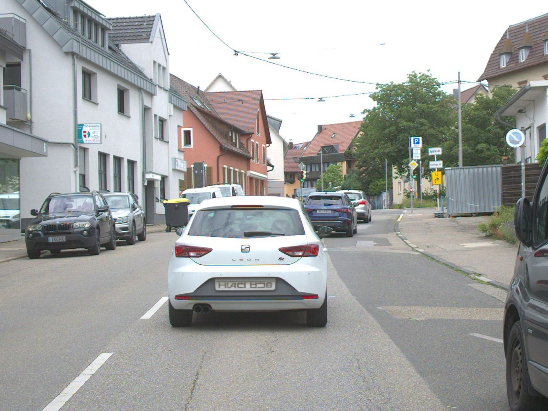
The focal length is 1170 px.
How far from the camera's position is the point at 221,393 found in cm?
870

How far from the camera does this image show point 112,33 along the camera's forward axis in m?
54.3

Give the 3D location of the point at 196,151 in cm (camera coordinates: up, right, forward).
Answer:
(359, -522, 7857)

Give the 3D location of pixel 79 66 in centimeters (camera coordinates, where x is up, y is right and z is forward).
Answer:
(541, -761, 4608)

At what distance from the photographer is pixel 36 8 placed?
46.2 meters

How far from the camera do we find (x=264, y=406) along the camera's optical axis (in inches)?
324

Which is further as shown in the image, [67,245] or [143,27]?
[143,27]

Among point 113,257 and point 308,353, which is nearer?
point 308,353

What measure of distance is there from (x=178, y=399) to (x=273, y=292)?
3.50 metres

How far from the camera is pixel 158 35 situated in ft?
198

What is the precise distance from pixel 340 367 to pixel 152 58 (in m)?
50.6

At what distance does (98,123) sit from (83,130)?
207 cm

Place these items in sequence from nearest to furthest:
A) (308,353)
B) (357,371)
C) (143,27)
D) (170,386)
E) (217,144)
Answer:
(170,386) < (357,371) < (308,353) < (143,27) < (217,144)

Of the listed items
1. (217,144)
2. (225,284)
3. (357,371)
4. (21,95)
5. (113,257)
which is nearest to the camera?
(357,371)

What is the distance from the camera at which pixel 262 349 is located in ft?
36.6

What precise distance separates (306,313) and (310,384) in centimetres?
281

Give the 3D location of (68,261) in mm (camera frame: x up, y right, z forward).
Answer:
(-1305, -4817, 27612)

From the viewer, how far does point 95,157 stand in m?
48.3

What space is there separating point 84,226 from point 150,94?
28346 millimetres

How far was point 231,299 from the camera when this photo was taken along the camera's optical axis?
11.9 meters

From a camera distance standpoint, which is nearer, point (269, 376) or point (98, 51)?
point (269, 376)

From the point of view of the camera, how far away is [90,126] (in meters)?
46.7

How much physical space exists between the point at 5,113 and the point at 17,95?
20.2 ft
